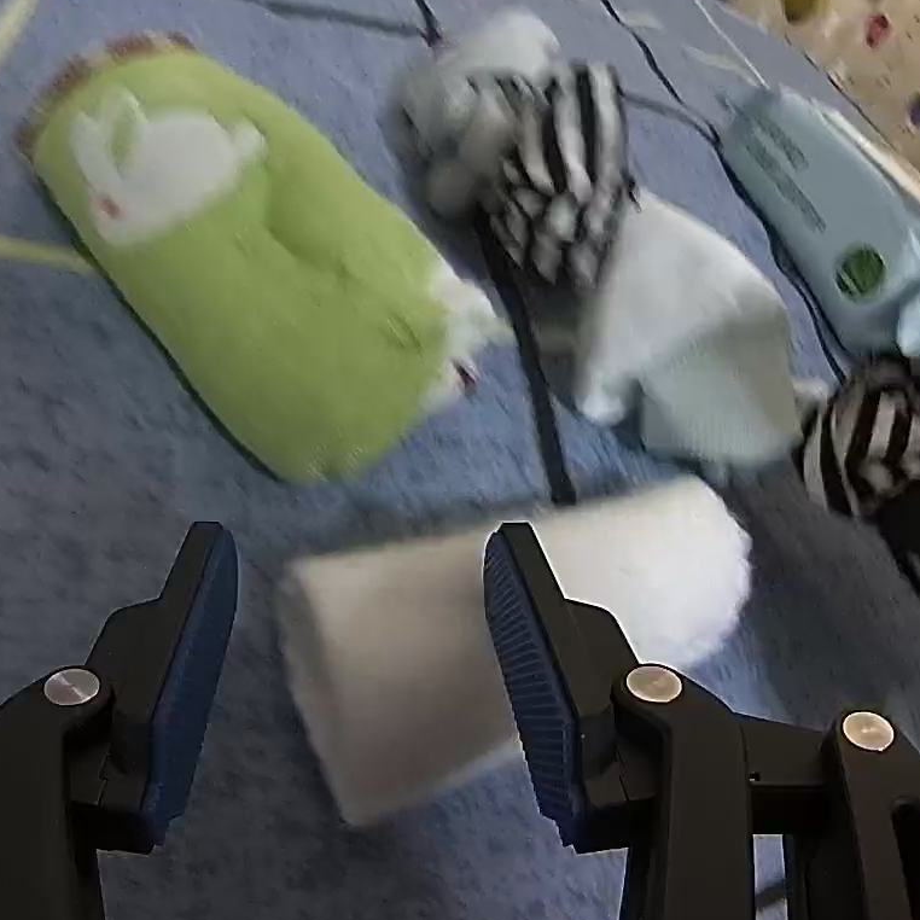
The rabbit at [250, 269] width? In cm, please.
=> Best guess: 5.8 cm.
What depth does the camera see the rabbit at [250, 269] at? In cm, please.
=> Depth: 14.5 cm.
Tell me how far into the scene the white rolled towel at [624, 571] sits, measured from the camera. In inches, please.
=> Somewhere near 5.1 in.
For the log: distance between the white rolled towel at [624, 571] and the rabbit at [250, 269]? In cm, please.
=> Close to 9.4 cm.
